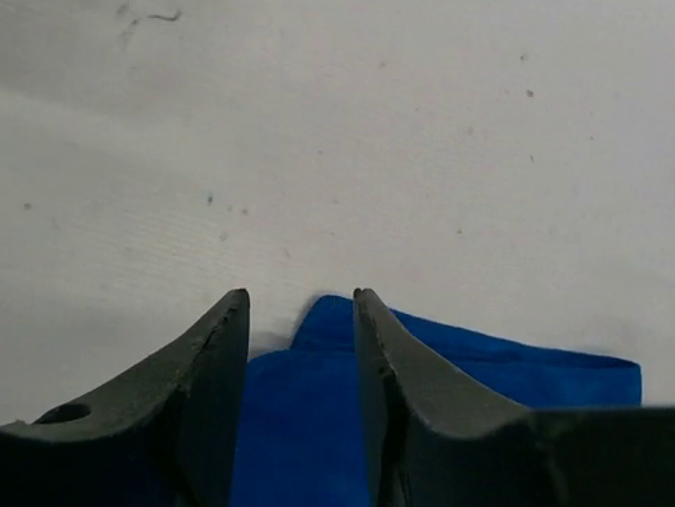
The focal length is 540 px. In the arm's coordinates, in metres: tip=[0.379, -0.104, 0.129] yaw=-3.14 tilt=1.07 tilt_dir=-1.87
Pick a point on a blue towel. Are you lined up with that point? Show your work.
Blue towel: at (300, 474)
Where the gripper would land if it went straight down: (189, 294)
Offset right in the picture ≈ 0.055 m
Offset up in the picture ≈ -0.085 m
Picture right, in the arm's axes = (cos(yaw), sin(yaw)) = (cos(-3.14), sin(-3.14)) = (-1.000, -0.002)
Picture up, in the arm's axes = (-sin(yaw), cos(yaw)) = (0.002, -1.000)
Move = offset right × picture right + offset up × picture up = 0.055 × (-1.000, -0.002) + (-0.085) × (0.002, -1.000) = (-0.055, 0.085) m
Goal = tip + move = (0.379, -0.104) + (-0.055, 0.085) = (0.324, -0.019) m
Distance to move = √((-0.055)² + 0.085²) = 0.101 m
Lined up (within 0.02 m)? 0.101 ≥ 0.02, so no
